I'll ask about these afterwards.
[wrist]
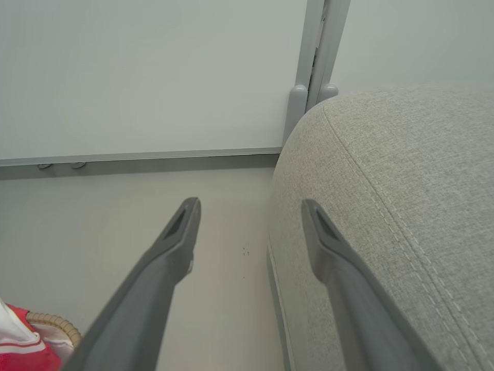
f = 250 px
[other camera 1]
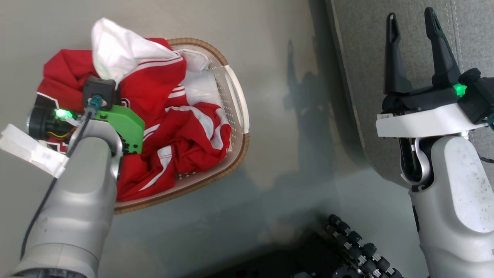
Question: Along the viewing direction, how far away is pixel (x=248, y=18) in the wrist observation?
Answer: About 48.9 centimetres

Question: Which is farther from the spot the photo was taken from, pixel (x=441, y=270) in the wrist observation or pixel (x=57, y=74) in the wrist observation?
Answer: Pixel (x=57, y=74) in the wrist observation

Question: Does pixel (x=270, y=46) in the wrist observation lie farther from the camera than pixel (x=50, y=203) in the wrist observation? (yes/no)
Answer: No

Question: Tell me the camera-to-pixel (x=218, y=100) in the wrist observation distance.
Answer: About 58.4 centimetres

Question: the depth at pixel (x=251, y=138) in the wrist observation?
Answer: About 65.4 centimetres

